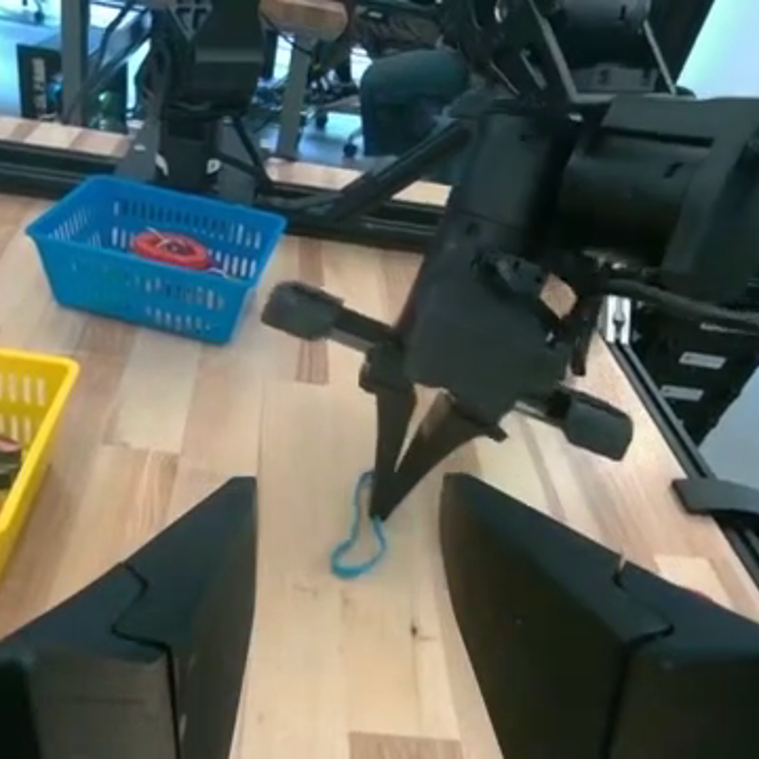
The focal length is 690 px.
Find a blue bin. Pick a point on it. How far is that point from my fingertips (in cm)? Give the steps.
Where the fingertips would meet: pixel (358, 505), depth ≈ 11.0 cm
Blue bin: pixel (110, 283), depth ≈ 44.9 cm
Ahead = object depth − fingertip depth = 44.9 − 11.0 = 33.9 cm
Right of the fingertips ≈ -13.1 cm
Down from the fingertips ≈ -8.6 cm
Distance = √(ahead² + right² + down²) = √(33.9² + (-13.1)² + (-8.6)²) = 37.3 cm
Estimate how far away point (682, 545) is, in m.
0.385
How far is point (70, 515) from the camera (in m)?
0.336
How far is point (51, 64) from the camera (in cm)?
229.7
